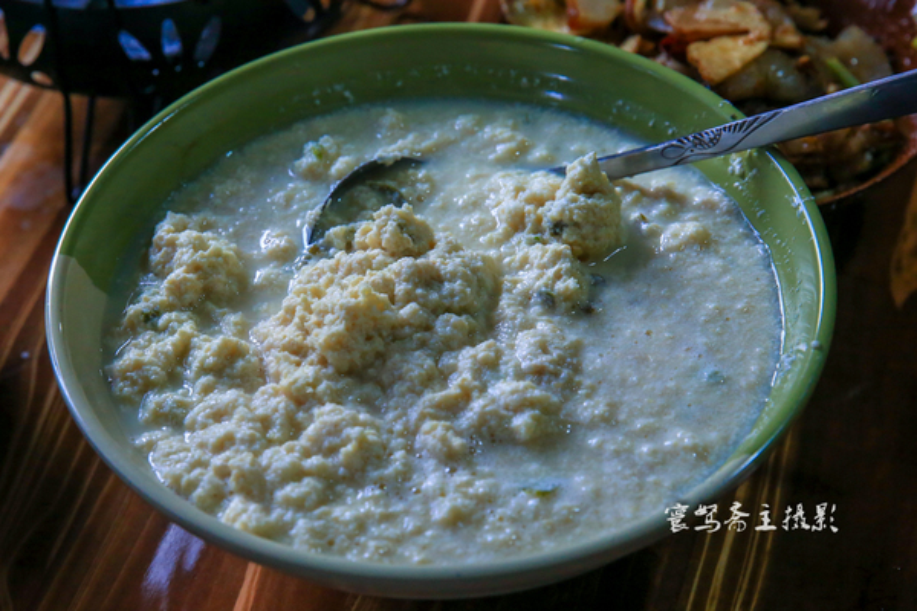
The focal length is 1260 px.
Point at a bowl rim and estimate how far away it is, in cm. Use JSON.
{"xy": [425, 573], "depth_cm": 31.1}
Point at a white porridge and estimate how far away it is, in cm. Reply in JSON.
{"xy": [447, 339], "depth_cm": 36.9}
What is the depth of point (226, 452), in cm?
34.7
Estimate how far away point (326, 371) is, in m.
0.362
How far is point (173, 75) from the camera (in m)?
0.481
